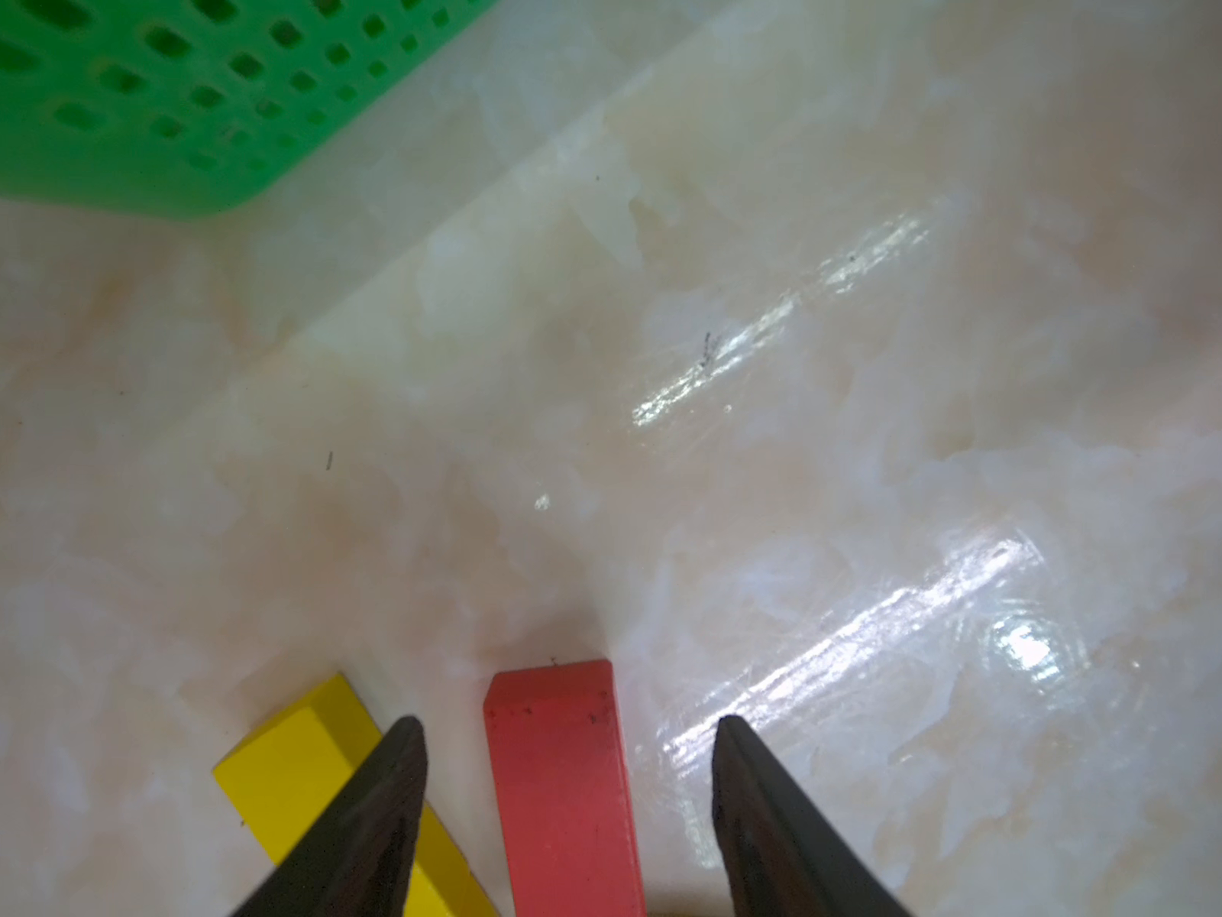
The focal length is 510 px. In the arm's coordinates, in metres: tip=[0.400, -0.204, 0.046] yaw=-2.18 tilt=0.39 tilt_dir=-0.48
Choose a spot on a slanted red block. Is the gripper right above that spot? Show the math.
Slanted red block: at (554, 737)
Going straight down, the gripper lands at: (579, 680)
Gap right in the picture ~ -0.005 m
Gap up in the picture ~ -0.011 m
Picture right, in the arm's axes = (cos(yaw), sin(yaw)) = (cos(-2.18), sin(-2.18)) = (-0.572, -0.820)
Picture up, in the arm's axes = (-sin(yaw), cos(yaw)) = (0.820, -0.572)
Move = gap right * picture right + gap up * picture up = -0.005 * (-0.572, -0.820) + (-0.011) * (0.820, -0.572) = (-0.006, 0.010) m
Target = tip + move = (0.400, -0.204) + (-0.006, 0.010) = (0.394, -0.194) m
Distance to move = sqrt((-0.006)**2 + 0.010**2) = 0.012 m
Lined up (within 0.02 m)? 0.012 < 0.02, so yes
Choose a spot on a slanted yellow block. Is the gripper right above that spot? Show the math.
Slanted yellow block: at (289, 766)
Going straight down, the gripper lands at: (579, 680)
Gap right in the picture ~ -0.066 m
Gap up in the picture ~ -0.018 m
Picture right, in the arm's axes = (cos(yaw), sin(yaw)) = (cos(-2.18), sin(-2.18)) = (-0.572, -0.820)
Picture up, in the arm's axes = (-sin(yaw), cos(yaw)) = (0.820, -0.572)
Move = gap right * picture right + gap up * picture up = -0.066 * (-0.572, -0.820) + (-0.018) * (0.820, -0.572) = (0.023, 0.064) m
Target = tip + move = (0.400, -0.204) + (0.023, 0.064) = (0.423, -0.140) m
Distance to move = sqrt(0.023**2 + 0.064**2) = 0.068 m
Lined up (within 0.02 m)? 0.068 >= 0.02, so no
